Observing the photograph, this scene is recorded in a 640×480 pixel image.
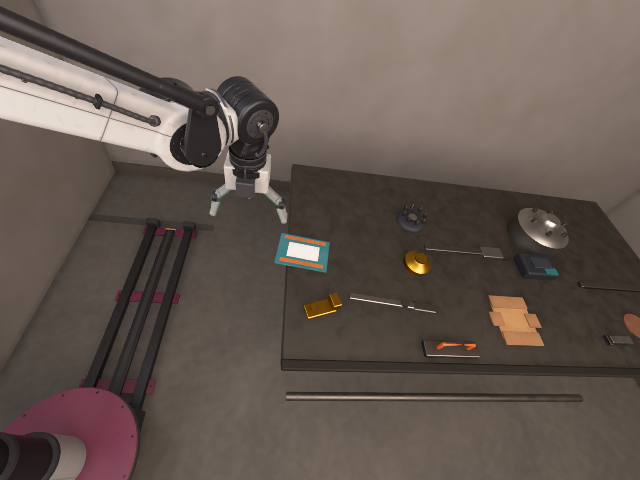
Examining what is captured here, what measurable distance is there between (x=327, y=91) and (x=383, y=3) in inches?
18.77

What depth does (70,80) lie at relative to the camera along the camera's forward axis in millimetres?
266

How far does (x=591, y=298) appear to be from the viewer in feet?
3.807

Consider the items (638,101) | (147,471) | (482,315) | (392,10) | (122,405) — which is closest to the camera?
(482,315)

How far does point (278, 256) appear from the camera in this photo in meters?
1.016

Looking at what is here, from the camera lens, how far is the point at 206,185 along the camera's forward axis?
86.03 inches

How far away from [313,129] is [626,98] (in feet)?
6.128

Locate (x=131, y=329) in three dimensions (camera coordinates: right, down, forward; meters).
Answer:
(-0.953, 0.452, 1.504)

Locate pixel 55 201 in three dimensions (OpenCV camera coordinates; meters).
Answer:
(-1.394, -0.203, 1.568)

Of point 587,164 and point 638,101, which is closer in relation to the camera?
point 638,101

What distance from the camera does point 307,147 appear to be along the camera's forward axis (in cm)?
200.1

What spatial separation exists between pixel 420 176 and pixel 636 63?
1.236m

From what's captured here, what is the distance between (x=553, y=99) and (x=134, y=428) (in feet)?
8.696

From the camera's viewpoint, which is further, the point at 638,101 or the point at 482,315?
the point at 638,101

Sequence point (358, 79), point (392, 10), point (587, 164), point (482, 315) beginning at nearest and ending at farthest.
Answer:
point (482, 315) < point (392, 10) < point (358, 79) < point (587, 164)

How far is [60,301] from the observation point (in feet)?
5.078

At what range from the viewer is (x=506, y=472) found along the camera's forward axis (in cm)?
144.9

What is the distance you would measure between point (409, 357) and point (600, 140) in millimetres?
2209

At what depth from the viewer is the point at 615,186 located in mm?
2355

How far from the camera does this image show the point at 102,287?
162.7 centimetres

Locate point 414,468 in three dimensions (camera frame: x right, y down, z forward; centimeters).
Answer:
(44.2, 106.9, 139.3)

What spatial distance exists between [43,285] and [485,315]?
206.3 cm
